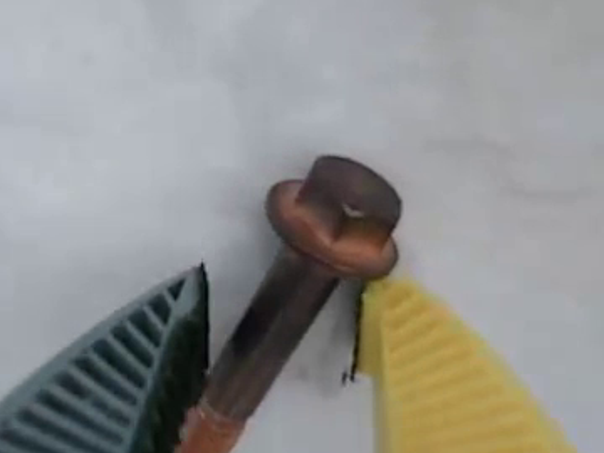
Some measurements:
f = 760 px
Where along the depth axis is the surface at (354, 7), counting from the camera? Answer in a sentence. The distance between the camera and the surface at (354, 7) comes out to 10.9 centimeters.
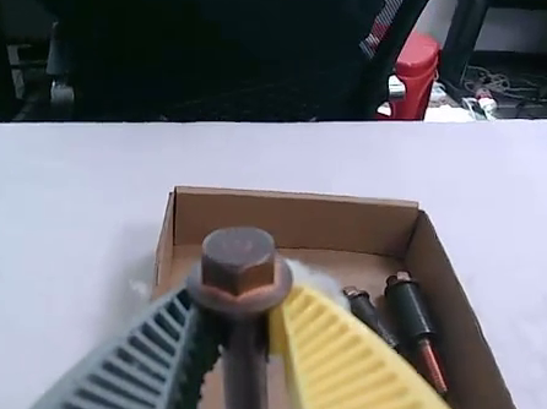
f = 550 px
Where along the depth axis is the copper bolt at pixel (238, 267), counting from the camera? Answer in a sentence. The distance between the camera and the copper bolt at pixel (238, 267) comes out to 11.2 centimeters.
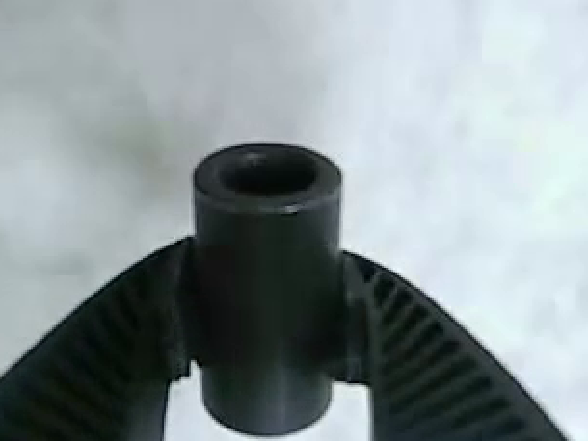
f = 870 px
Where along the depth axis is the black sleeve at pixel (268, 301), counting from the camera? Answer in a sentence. The distance between the camera and the black sleeve at pixel (268, 301) comes out to 11.3 centimeters.
